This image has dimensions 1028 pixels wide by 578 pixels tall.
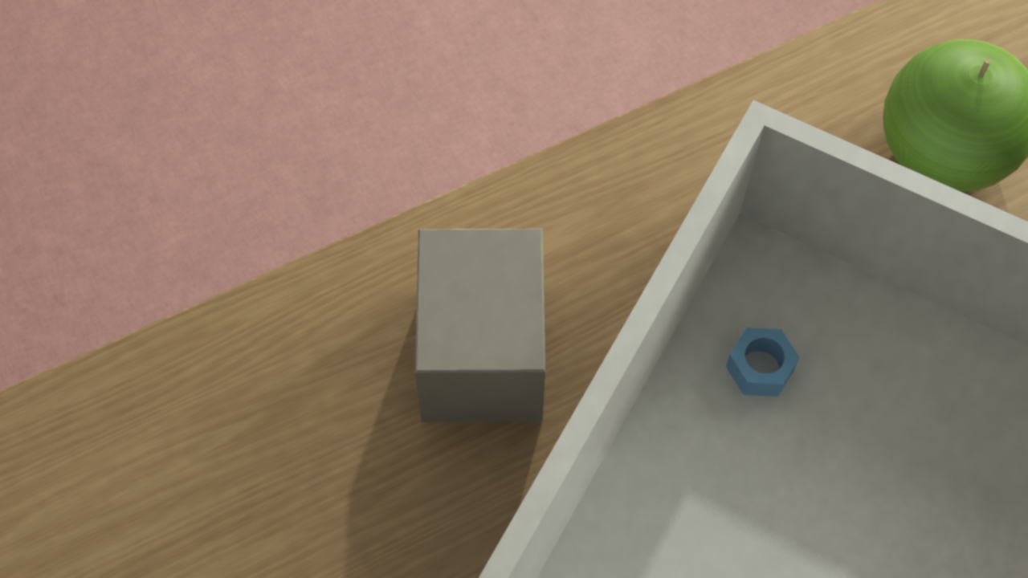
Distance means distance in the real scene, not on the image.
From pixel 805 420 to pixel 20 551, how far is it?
33.0cm

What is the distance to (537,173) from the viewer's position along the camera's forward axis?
69.5 centimetres

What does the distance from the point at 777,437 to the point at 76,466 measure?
0.294 metres

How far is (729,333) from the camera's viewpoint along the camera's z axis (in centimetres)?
65.5

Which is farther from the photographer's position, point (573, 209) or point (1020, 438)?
point (573, 209)

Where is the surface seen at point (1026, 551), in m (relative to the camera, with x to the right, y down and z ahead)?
(0.209, 0.107, 0.611)

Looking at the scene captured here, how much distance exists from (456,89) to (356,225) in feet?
0.736

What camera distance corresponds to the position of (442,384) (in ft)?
1.976

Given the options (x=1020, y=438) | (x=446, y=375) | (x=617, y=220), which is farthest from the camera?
(x=617, y=220)

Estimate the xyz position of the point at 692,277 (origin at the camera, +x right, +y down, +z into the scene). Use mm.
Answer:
(75, -5, 629)

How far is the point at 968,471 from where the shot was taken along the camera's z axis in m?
0.626

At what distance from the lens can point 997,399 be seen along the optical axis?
641 millimetres

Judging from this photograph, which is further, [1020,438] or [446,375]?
[1020,438]

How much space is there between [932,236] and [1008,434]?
0.091 m

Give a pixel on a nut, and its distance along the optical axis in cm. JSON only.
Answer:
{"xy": [770, 346], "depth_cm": 64.4}

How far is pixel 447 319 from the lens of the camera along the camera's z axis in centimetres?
60.2

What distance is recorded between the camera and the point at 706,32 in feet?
6.202

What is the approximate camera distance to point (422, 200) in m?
1.776
